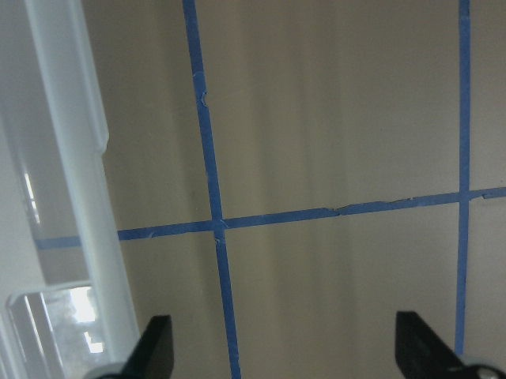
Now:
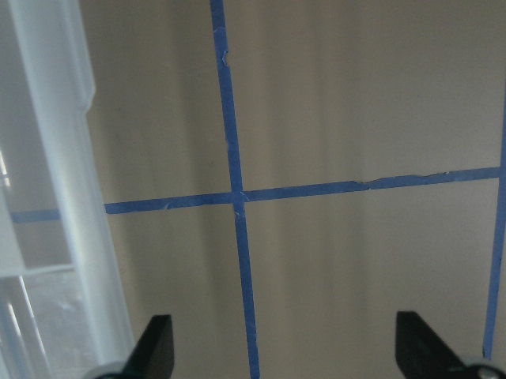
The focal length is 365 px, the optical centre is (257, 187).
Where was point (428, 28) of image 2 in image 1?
[387, 70]
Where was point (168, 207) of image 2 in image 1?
[153, 235]
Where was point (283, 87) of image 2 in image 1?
[257, 124]
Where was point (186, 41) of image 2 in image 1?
[168, 84]
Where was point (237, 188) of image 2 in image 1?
[217, 216]
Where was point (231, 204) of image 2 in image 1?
[212, 232]
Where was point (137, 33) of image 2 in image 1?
[123, 78]
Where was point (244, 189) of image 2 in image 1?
[224, 217]
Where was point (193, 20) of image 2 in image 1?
[174, 65]
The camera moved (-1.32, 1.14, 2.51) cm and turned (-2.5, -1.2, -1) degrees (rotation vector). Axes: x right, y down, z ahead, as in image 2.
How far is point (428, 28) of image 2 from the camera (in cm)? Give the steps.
In image 1: (387, 70)
Lens distortion: small
With the camera's turn undone = (387, 70) rotated by (2.5, 1.2, 1) degrees = (400, 54)
Parallax in x = 400 - 428 = -28 px
Pixels from centre = 400 - 257 = 143 px
Depth = (focal length * move right - pixels from centre * move ahead) / parallax = (365 * (-1.32) - 143 * 2.51) / (-28) = (-481.8 - 358.93) / (-28) = -840.73 / (-28) = 30.0 cm
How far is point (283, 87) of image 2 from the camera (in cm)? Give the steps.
In image 1: (257, 124)
Lens distortion: small
With the camera's turn undone = (257, 124) rotated by (2.5, 1.2, 1) degrees = (266, 108)
Parallax in y = 108 - 87 = 21 px
Pixels from centre = 108 - 187 = -79 px
Depth = (focal length * move down - pixels from centre * move ahead) / parallax = (365 * 1.14 - (-79) * 2.51) / 21 = (416.1 - (-198.29)) / 21 = 614.39 / 21 = 29.3 cm
